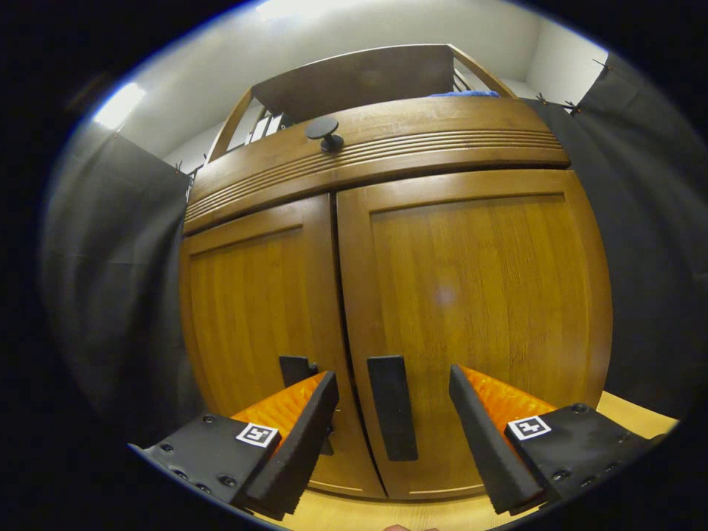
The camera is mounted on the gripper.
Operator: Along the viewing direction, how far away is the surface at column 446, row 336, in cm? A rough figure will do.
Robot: 19
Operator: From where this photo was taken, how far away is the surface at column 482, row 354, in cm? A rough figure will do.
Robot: 18
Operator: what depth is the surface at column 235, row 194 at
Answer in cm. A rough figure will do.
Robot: 30
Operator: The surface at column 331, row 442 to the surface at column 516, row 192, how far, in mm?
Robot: 383
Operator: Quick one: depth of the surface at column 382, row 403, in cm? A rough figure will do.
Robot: 18
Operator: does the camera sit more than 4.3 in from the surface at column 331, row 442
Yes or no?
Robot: Yes.
